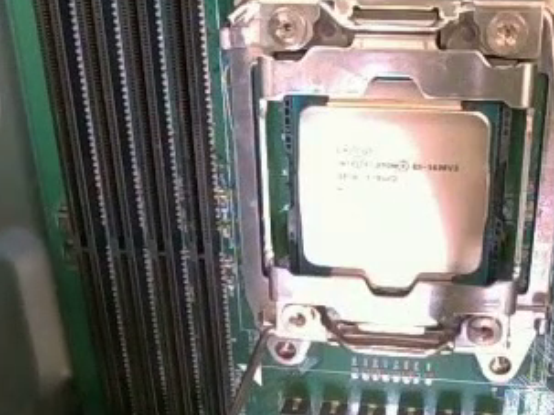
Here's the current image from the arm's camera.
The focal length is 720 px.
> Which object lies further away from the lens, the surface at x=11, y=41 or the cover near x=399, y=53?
the surface at x=11, y=41
